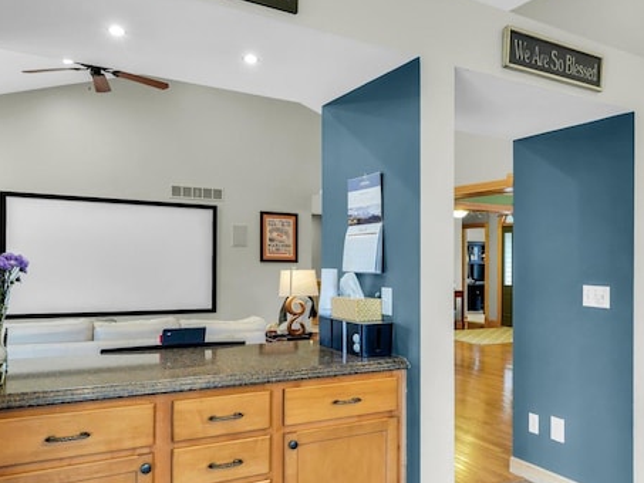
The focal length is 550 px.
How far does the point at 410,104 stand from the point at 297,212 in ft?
21.1

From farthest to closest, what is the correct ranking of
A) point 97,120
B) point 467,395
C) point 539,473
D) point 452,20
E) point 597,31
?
point 97,120 > point 467,395 > point 597,31 > point 539,473 > point 452,20

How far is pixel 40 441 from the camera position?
5.37 ft

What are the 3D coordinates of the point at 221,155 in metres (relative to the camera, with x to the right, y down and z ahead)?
(-1.46, -1.25, 8.17)

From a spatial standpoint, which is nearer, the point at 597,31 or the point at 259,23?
the point at 259,23

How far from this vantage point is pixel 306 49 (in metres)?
2.20

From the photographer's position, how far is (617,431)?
110 inches

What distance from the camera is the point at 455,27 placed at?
2.32 meters

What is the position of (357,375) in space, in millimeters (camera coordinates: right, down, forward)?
(142, 531, 2134)

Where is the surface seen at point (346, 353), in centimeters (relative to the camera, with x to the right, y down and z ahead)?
(11, 49, 235)

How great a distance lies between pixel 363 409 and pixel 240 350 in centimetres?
65

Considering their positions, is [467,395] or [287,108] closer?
[467,395]

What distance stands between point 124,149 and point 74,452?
651 centimetres

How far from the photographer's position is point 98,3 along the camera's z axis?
189 cm

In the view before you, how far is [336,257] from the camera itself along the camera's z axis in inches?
111

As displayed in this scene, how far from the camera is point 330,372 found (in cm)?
207

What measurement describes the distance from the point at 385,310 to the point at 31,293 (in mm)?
6100

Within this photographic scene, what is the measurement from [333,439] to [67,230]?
20.4 feet

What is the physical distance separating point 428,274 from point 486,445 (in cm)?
236

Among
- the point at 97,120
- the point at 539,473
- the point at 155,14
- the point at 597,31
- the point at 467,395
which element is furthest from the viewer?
the point at 97,120

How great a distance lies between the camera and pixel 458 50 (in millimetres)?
2318

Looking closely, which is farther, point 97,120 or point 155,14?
point 97,120

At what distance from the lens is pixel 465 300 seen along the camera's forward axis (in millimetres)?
11285
